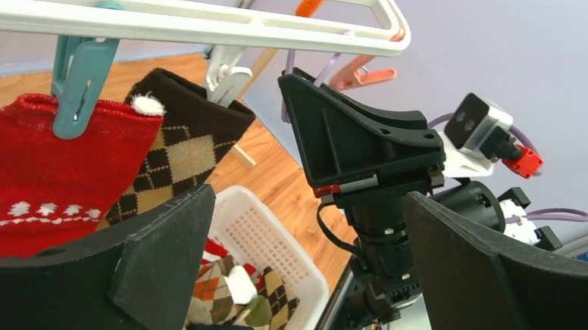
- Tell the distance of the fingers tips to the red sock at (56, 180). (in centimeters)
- ~14.4 cm
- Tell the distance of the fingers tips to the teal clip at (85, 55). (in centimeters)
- ~11.4 cm
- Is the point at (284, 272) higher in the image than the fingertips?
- no
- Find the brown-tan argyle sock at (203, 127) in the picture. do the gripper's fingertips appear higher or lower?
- lower
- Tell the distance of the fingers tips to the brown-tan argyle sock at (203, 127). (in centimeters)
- ~10.1 cm
